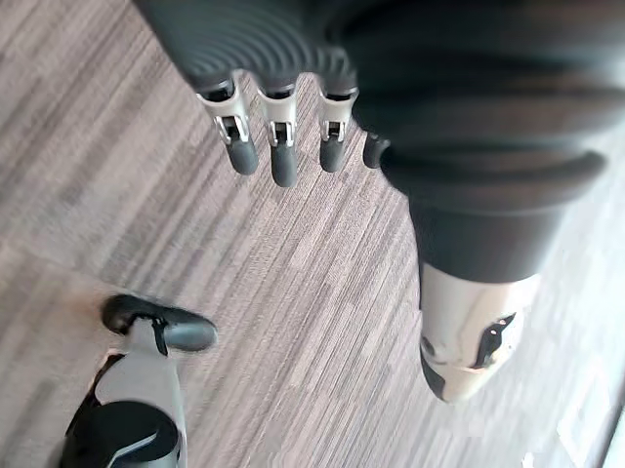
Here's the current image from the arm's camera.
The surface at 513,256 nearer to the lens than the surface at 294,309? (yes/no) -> yes
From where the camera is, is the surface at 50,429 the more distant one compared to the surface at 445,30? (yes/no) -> yes
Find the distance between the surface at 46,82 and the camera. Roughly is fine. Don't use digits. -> four hundred forty millimetres
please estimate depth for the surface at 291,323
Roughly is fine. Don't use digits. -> six hundred eighty-eight millimetres
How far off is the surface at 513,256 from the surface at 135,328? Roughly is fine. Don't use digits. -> five hundred fifty-two millimetres
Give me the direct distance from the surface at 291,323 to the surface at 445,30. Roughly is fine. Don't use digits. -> six hundred sixty-nine millimetres
